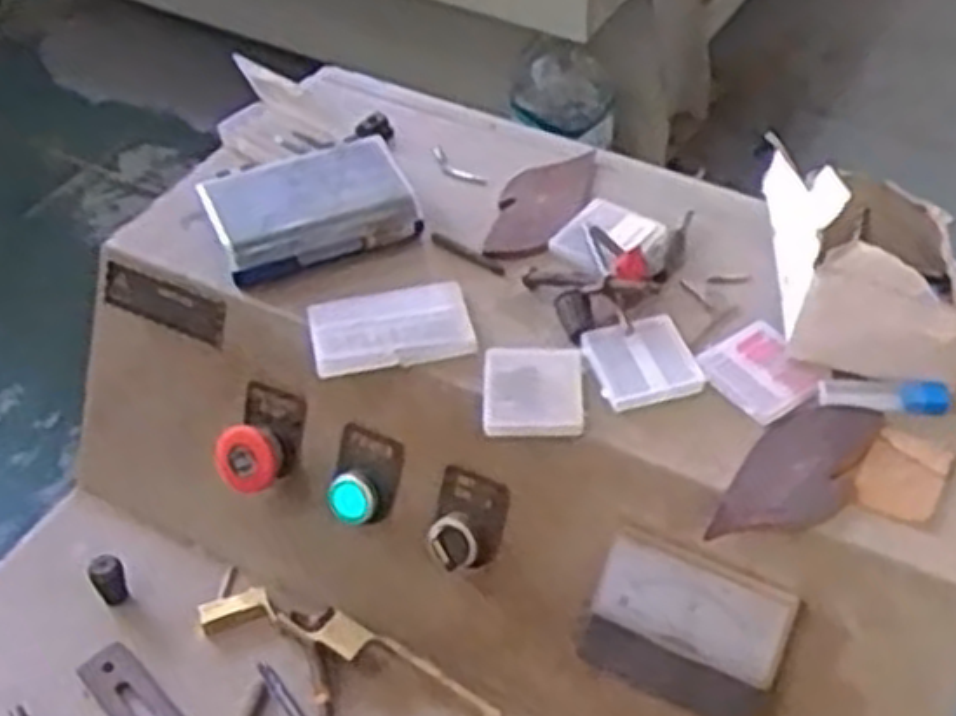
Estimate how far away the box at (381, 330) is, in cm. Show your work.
Opposite edges: (311, 344), (471, 317)
True size: about 9.0 cm
Size in pixels = sqrt((471 - 311)^2 + (344 - 317)^2) = 162 px
Focal length: about 1250 px
Distance from the camera = focal length * true size / size in pixels = 1250 * 9.0 / 162 = 69.4 cm
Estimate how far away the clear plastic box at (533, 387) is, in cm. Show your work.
Opposite edges: (482, 394), (583, 394)
True size: about 5.4 cm
Size in pixels = 583 - 482 = 101 px
Distance from the camera = focal length * true size / size in pixels = 1250 * 5.4 / 101 = 66.8 cm
